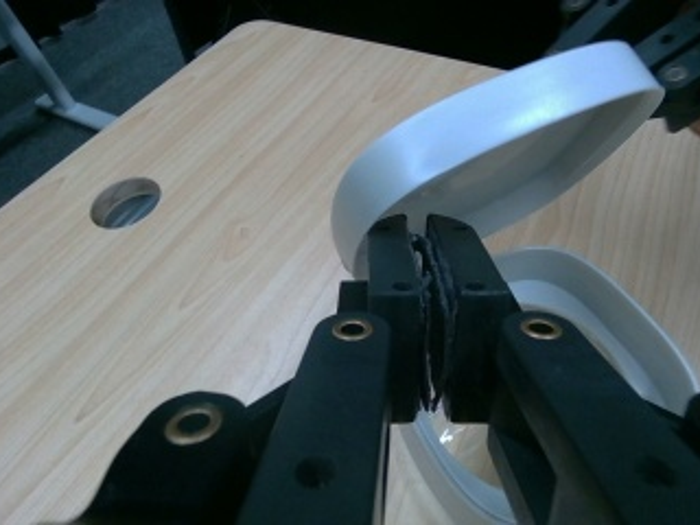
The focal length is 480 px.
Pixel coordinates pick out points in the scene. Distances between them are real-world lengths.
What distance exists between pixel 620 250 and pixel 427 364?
0.733ft

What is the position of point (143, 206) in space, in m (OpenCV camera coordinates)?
(-0.145, -0.039, 0.345)

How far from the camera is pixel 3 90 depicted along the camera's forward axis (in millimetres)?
1796

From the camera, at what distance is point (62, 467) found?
23.4cm

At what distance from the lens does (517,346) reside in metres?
0.071

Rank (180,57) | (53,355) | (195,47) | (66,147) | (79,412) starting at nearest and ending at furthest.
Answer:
(79,412) < (53,355) < (195,47) < (66,147) < (180,57)

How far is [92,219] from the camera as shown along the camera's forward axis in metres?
0.340

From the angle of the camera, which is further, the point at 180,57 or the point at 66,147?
the point at 180,57

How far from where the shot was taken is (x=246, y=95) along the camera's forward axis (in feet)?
1.333

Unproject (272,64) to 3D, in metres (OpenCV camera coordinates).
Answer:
(-0.069, -0.177, 0.430)

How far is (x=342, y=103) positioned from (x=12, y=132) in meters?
1.684

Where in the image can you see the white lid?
[499, 149]

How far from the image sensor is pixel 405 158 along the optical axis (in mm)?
100

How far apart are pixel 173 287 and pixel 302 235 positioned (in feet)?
0.272

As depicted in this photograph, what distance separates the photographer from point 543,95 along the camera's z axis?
0.302 feet

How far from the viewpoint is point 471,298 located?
3.20 inches

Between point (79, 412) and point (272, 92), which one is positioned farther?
point (272, 92)

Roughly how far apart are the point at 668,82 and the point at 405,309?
0.381 ft
